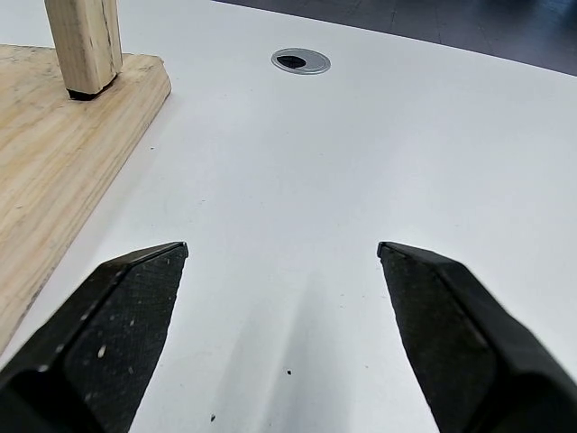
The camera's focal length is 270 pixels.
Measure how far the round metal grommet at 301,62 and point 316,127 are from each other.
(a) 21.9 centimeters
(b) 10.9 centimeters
(b)
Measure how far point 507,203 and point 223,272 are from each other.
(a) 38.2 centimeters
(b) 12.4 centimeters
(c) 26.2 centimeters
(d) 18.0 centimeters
(d)
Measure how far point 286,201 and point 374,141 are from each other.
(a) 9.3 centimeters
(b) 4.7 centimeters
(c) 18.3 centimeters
(a)
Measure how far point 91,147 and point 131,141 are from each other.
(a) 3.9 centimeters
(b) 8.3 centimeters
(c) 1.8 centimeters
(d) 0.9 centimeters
(a)
